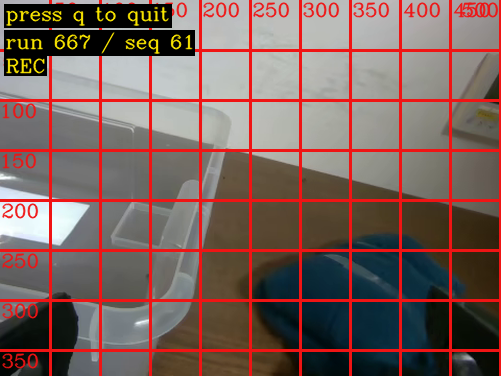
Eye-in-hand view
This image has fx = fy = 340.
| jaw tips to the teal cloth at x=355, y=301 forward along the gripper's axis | 0.130 metres |
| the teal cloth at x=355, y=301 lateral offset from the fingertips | 0.091 metres to the right |
